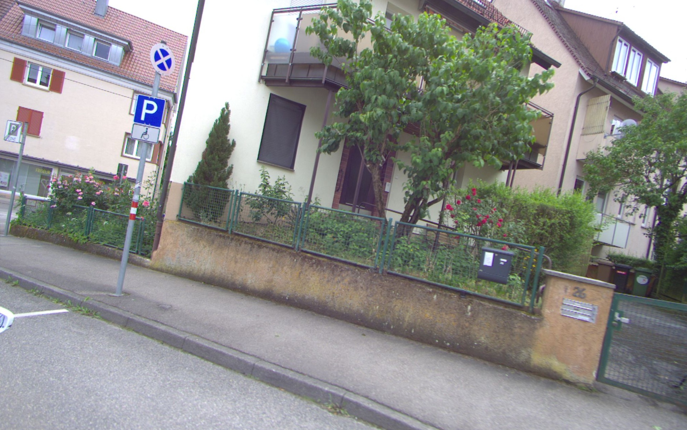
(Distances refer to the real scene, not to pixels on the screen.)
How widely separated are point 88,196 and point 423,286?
8.81 meters

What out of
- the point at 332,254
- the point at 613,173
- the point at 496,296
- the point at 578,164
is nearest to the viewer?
the point at 496,296

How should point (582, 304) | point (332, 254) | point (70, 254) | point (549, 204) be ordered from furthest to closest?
point (70, 254)
point (549, 204)
point (332, 254)
point (582, 304)

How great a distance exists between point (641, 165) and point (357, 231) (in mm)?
9845

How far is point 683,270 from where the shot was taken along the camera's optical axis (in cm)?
1005

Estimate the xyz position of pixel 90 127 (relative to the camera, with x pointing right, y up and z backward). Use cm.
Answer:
(-1730, 637, -2397)

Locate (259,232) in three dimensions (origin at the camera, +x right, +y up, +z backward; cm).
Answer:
(-162, -14, -670)

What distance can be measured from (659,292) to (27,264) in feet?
54.3

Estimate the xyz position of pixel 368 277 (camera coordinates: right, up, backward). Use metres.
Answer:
(0.34, -0.75, -5.17)

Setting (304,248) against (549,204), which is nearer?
(304,248)

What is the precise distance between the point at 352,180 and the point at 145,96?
202 inches

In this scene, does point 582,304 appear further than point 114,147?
No

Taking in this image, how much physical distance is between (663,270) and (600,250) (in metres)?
5.40

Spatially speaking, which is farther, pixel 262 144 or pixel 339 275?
pixel 262 144

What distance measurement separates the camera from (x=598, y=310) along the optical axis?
407cm

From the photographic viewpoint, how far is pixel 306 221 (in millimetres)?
6973

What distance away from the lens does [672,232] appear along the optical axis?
1221 centimetres

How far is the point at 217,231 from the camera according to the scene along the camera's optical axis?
21.9 feet

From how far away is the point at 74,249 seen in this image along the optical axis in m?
8.51

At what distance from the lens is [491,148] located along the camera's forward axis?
4.87 m

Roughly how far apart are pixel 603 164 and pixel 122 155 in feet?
91.4

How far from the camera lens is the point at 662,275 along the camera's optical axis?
11.1m

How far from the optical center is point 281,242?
6205 mm
